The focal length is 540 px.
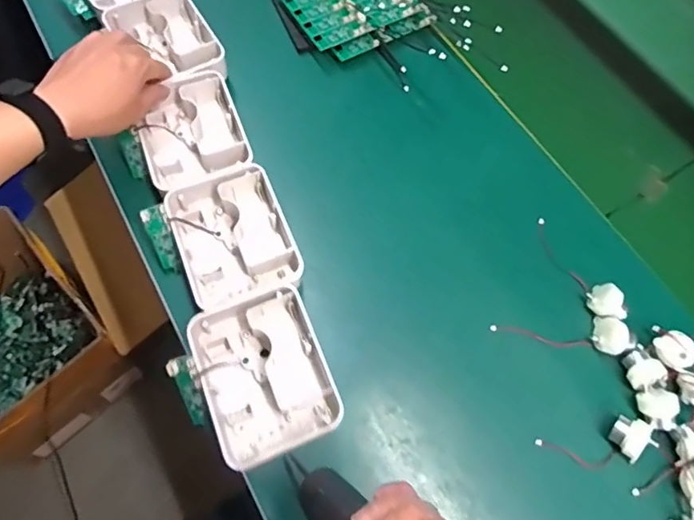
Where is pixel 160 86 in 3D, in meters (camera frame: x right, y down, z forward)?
(-0.193, -0.184, 0.539)

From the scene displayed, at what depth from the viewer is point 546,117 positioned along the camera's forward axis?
0.61 m

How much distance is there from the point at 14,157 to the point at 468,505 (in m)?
0.46

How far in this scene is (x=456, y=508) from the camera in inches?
18.52

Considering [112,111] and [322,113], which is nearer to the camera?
[112,111]

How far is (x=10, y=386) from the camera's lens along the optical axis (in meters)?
1.04

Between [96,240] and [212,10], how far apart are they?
20.65 inches

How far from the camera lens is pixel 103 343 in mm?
901

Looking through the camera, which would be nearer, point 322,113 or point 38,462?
point 322,113

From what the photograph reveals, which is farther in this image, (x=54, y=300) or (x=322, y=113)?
(x=54, y=300)

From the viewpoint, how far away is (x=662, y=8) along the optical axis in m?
0.72

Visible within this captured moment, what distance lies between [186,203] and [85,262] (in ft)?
1.75

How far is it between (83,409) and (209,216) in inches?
27.49

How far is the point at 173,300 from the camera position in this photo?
0.51 m

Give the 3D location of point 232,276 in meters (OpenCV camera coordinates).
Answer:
(-0.111, 0.011, 0.525)

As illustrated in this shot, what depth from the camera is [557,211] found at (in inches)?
22.96

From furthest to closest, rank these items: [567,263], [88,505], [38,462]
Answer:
[38,462] > [88,505] > [567,263]

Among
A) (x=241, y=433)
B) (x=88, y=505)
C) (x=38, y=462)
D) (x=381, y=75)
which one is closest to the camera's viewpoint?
(x=241, y=433)

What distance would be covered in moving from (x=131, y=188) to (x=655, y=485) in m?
0.56

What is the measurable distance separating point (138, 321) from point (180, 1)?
1.792ft

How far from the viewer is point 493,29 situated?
578 millimetres

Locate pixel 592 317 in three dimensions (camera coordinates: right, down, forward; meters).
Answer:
(0.238, 0.052, 0.528)

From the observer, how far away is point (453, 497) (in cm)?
47.3
